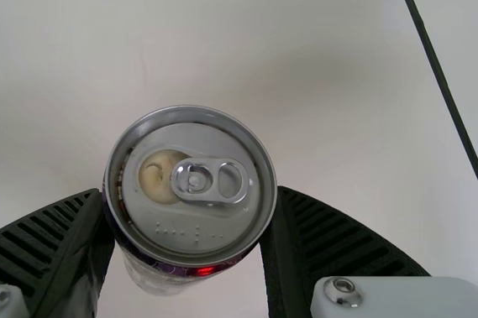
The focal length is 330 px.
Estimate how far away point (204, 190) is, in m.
0.11
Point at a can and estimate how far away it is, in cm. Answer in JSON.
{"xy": [189, 182], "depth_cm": 10.6}
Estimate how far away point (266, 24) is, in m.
0.41
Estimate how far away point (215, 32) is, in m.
0.38
